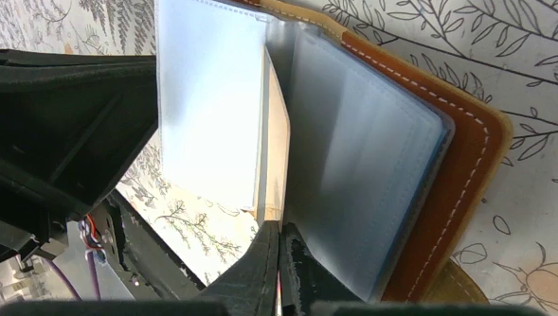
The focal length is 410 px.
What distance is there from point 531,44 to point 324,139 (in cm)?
6.0

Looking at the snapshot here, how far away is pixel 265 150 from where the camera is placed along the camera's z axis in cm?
15.1

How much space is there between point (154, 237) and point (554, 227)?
0.927 ft

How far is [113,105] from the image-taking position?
0.586 feet

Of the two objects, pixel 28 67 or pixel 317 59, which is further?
pixel 28 67

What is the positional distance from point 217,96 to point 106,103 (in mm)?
53

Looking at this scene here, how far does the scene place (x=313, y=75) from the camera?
131 millimetres

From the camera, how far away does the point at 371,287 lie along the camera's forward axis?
0.120 meters

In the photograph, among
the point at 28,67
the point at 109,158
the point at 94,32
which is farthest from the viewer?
the point at 94,32

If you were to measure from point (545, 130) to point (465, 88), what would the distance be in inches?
0.87

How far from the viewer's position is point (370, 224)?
116 millimetres

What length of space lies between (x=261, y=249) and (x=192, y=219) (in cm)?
16.0

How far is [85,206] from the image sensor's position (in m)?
0.185

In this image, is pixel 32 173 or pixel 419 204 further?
pixel 32 173

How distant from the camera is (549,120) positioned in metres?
0.097

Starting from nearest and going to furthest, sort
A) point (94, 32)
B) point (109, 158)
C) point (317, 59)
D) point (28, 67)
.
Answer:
point (317, 59) → point (28, 67) → point (109, 158) → point (94, 32)

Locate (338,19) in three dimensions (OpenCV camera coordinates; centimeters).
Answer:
(1.9, -4.4, 13.4)

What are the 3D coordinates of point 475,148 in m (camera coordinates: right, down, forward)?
(0.045, -0.002, 0.093)

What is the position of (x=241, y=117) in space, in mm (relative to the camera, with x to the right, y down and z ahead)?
(-14, -15, 158)

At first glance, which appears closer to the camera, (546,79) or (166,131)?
(546,79)

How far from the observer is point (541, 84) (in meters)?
0.096

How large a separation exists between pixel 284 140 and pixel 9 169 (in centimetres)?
11.2

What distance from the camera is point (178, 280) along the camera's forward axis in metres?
0.314
